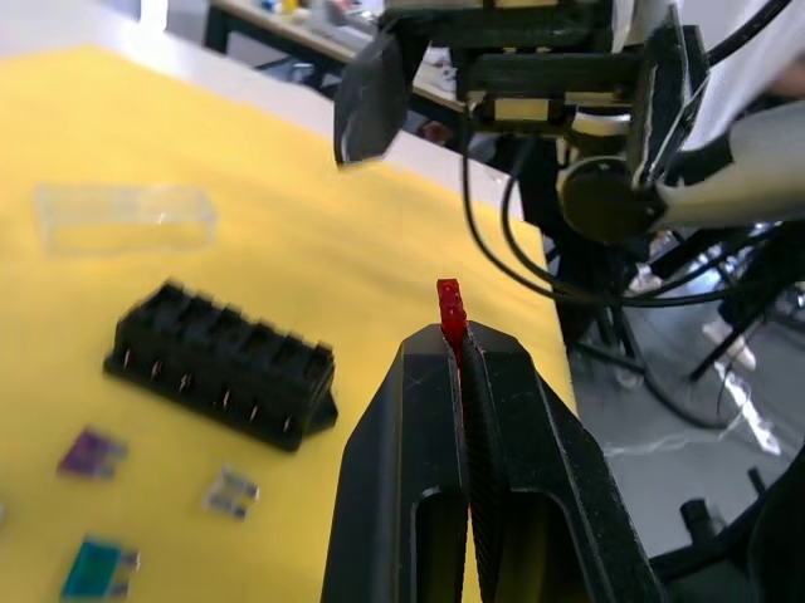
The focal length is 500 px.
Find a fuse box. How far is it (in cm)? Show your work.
Pixel: (224, 363)
Endpoints: (119, 321), (337, 411)
Apparent size = √((337 - 119)² + (411 - 321)²) = 236 px
Physical size ≈ 10.8 cm
Depth = focal length · physical size / apparent size = 500 · 10.8 / 236 = 22.9 cm
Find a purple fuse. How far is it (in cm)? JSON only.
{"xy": [92, 452], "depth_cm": 19.5}
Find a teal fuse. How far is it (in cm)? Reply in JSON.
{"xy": [99, 568], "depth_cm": 16.4}
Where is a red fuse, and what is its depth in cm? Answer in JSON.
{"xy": [449, 310], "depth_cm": 9.5}
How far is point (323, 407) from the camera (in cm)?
24.7
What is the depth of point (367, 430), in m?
0.07
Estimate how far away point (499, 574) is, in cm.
6.3
